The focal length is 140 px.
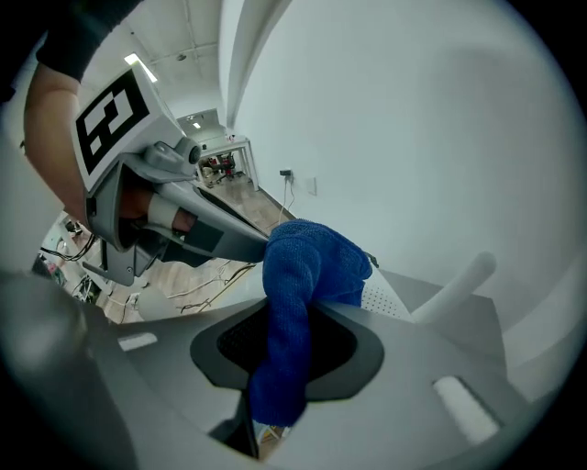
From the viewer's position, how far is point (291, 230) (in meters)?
0.11

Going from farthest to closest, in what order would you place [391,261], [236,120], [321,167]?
[236,120]
[321,167]
[391,261]

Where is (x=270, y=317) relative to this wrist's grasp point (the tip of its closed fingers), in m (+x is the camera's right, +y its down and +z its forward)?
(-0.008, 0.004, -0.024)

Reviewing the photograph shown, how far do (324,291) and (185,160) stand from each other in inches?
6.20

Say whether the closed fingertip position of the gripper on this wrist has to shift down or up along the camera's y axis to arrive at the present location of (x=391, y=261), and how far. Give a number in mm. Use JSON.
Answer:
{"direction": "down", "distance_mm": 38}

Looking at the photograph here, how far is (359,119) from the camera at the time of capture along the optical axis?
0.30 metres

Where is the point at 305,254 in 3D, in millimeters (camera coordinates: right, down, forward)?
(9, 16, 97)

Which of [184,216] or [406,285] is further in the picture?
[406,285]

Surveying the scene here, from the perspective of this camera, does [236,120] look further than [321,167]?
Yes

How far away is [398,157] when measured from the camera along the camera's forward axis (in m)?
0.26

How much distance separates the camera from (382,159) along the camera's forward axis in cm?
30.1

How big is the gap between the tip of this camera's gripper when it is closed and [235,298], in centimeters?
11.1

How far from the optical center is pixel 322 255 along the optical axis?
0.340ft

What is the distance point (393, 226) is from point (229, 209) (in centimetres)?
40.0

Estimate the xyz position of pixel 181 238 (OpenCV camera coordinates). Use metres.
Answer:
(-0.073, 0.004, 0.076)

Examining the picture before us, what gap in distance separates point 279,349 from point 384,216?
1.343 ft

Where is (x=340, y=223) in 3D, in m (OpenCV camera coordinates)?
(0.199, -0.033, 0.555)

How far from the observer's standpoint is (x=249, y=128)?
1.51 metres

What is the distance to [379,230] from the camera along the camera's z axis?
389 mm

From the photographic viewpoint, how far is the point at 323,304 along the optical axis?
87mm

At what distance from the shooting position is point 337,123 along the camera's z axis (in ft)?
1.24

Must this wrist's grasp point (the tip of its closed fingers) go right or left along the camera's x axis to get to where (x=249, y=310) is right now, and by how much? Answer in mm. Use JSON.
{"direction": "left", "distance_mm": 20}

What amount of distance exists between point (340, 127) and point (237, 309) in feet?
1.72

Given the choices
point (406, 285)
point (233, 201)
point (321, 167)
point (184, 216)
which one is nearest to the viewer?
point (184, 216)

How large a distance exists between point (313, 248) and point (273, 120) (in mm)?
1048

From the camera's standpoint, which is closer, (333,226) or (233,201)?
(333,226)

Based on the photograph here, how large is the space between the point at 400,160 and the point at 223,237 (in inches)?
15.19
